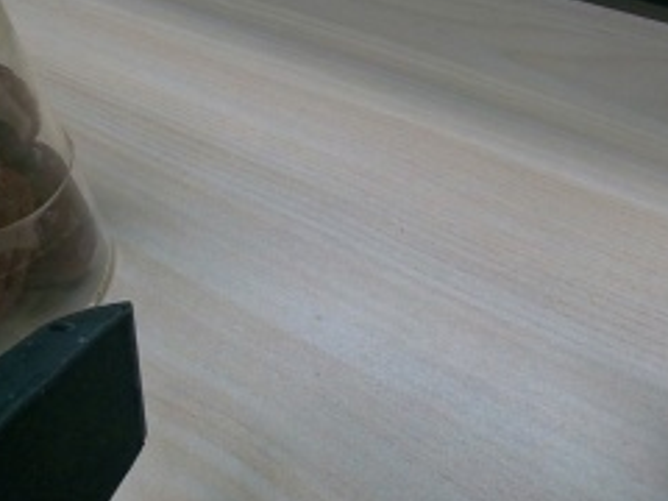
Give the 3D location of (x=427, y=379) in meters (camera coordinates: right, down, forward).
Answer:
(0.020, 0.027, 0.124)

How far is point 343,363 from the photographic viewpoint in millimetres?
128

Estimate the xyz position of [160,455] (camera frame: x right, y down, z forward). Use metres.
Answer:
(-0.033, 0.039, 0.116)

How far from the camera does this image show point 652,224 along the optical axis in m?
0.150

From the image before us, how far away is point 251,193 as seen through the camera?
167 mm

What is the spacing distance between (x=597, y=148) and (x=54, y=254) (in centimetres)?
14.4

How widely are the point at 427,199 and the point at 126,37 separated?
137mm

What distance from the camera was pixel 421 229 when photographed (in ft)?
0.504

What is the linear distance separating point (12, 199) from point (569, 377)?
114 millimetres

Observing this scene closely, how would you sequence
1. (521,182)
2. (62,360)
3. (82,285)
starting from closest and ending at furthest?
(62,360) < (82,285) < (521,182)

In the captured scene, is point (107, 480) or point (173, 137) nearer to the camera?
point (107, 480)

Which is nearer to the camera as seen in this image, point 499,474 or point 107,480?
point 107,480

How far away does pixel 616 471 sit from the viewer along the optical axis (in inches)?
4.22

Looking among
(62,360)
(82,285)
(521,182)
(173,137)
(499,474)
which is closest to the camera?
(62,360)

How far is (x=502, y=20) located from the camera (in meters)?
0.225

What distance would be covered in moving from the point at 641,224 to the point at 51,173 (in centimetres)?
13.8

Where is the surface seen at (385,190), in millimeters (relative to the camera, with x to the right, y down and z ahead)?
(14, -16, 164)

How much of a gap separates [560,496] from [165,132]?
0.483 feet

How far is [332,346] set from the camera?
13.1cm

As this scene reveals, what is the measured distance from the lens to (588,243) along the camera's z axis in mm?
147

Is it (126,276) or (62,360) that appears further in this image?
(126,276)

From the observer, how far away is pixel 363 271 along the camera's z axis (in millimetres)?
145

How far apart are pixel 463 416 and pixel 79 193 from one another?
99 mm
